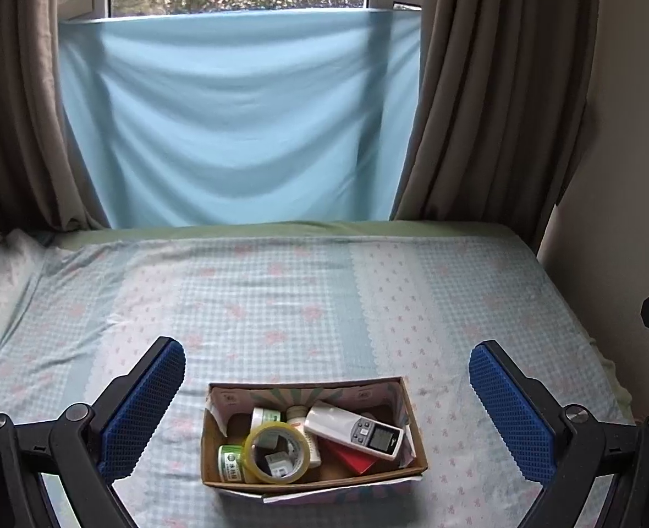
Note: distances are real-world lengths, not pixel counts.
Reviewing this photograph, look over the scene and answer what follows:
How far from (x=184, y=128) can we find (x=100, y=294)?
1.933 feet

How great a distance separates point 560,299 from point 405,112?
0.766 metres

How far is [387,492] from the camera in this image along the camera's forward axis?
1.423 feet

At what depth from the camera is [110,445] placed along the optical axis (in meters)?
0.064

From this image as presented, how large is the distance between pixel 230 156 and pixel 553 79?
1086 millimetres

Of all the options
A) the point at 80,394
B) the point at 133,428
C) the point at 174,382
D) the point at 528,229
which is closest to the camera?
the point at 133,428

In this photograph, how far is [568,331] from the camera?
0.682m

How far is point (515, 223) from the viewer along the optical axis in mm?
1070

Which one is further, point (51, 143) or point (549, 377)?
point (51, 143)

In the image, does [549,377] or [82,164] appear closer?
[549,377]

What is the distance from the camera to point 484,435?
1.713ft

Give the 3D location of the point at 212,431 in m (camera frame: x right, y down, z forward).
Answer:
(-0.174, 0.263, 0.462)

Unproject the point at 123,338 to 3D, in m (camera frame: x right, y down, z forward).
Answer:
(-0.449, 0.172, 0.648)

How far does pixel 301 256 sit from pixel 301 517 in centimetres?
62.1

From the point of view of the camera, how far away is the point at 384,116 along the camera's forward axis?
102.7 centimetres

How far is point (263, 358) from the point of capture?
653 mm

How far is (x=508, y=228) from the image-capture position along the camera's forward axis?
1.021m

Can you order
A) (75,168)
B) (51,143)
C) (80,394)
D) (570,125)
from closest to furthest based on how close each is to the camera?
1. (80,394)
2. (51,143)
3. (570,125)
4. (75,168)

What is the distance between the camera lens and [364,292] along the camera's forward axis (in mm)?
797

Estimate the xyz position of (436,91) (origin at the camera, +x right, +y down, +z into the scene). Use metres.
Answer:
(0.312, -0.475, 0.811)

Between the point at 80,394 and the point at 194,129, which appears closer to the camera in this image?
the point at 80,394

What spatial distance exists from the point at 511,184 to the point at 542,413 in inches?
45.17

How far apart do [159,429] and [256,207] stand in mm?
840
